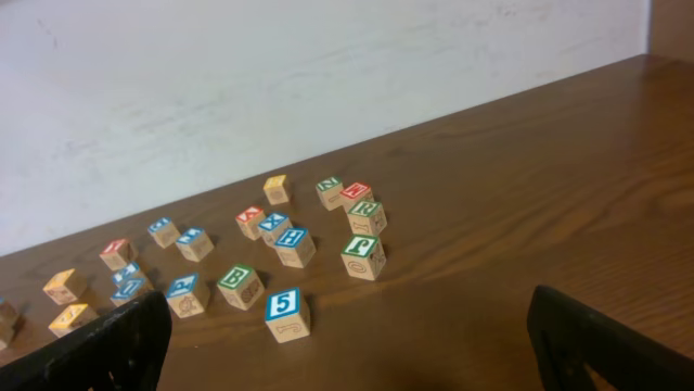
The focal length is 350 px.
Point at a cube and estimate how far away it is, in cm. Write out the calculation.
Pixel: (362, 253)
Edge pixels: (363, 235), (363, 278)
Size in pixels = 278 - 235 = 43 px
True size: about 4.1 cm
Distance = focal length * true size / size in pixels = 350 * 4.1 / 43 = 33.4 cm
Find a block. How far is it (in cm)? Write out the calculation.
Pixel: (287, 315)
Edge pixels: (280, 293), (293, 339)
Size in pixels = sqrt((293 - 280)^2 + (339 - 293)^2) = 48 px
True size: about 4.0 cm
Distance = focal length * true size / size in pixels = 350 * 4.0 / 48 = 29.2 cm
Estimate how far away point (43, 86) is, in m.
0.53
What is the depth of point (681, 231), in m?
0.28
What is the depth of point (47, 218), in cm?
63.3
